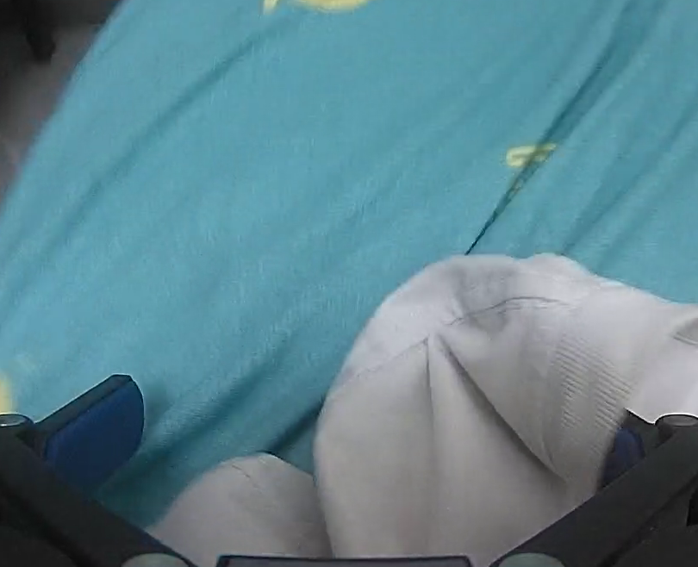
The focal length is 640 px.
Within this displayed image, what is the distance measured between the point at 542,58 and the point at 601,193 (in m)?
0.05

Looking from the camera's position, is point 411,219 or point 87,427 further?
point 411,219

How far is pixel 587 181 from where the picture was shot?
151 millimetres

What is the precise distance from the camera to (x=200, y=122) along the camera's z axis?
0.528 feet

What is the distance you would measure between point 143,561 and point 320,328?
2.75 inches

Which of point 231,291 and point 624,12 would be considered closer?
point 231,291

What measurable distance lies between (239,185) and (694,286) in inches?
4.36

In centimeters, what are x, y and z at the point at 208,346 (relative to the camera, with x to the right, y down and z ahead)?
(-2.8, 1.3, 12.6)

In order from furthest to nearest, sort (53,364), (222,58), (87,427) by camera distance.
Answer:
(222,58) → (53,364) → (87,427)

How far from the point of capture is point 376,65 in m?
0.17

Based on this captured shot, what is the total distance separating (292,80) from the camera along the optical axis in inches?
6.61

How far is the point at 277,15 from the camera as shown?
18.5 centimetres

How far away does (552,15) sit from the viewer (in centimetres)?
19.0

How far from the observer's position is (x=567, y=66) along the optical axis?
0.17 m

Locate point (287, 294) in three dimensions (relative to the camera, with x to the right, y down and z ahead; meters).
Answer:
(-0.013, 0.002, 0.132)

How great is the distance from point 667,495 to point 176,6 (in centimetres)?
20.1

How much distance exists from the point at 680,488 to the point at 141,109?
6.18 inches

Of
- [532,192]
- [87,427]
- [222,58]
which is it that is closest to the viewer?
[87,427]

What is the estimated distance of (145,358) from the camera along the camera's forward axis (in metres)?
0.12

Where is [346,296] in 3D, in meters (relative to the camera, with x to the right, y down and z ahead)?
(0.000, 0.003, 0.132)

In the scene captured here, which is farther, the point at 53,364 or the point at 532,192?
the point at 532,192

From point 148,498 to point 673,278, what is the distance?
126 mm

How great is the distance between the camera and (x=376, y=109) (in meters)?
0.16
